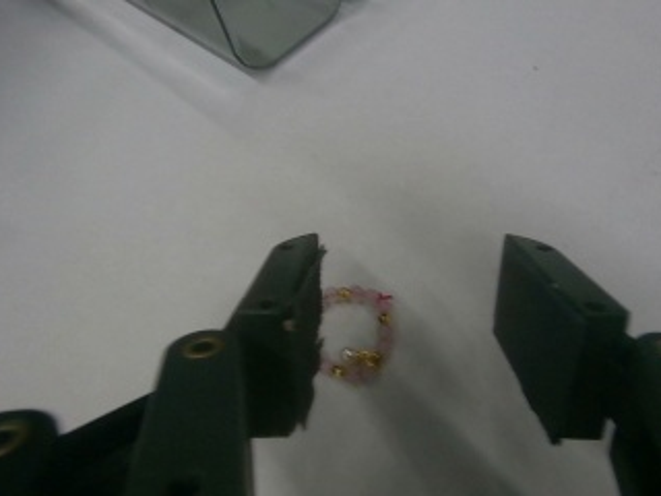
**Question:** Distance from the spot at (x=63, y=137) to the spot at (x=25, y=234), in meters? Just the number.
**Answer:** 0.045

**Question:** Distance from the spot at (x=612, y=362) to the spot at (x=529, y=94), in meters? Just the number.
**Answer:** 0.123

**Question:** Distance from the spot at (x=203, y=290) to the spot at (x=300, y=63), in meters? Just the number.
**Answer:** 0.103

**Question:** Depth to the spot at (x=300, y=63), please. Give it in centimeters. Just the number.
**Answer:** 18.6

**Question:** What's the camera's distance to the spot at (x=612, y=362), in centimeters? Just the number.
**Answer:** 6.4

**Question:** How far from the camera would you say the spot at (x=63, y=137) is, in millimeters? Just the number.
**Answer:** 186

